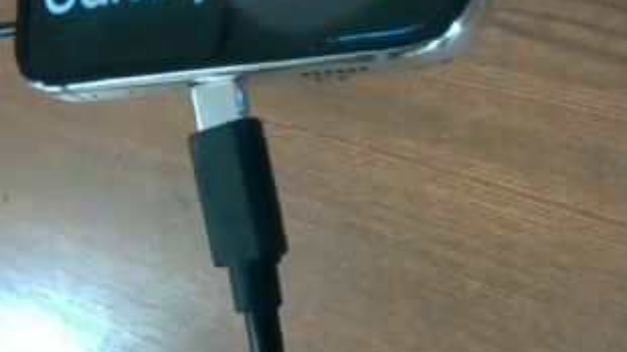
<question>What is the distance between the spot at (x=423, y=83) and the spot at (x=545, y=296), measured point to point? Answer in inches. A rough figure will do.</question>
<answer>Roughly 5 in.</answer>
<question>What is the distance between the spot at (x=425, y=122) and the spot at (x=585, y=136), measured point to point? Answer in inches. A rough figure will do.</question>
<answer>Roughly 3 in.</answer>
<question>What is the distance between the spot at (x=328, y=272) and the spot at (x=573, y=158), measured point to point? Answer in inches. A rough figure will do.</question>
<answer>Roughly 5 in.</answer>
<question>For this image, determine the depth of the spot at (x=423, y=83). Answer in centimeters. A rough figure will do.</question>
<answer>About 34 cm from the camera.</answer>
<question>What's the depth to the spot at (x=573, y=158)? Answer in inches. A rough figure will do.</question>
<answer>12 in, roughly.</answer>
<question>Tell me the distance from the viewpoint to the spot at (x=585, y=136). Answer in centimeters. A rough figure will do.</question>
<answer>That's 30 cm.</answer>
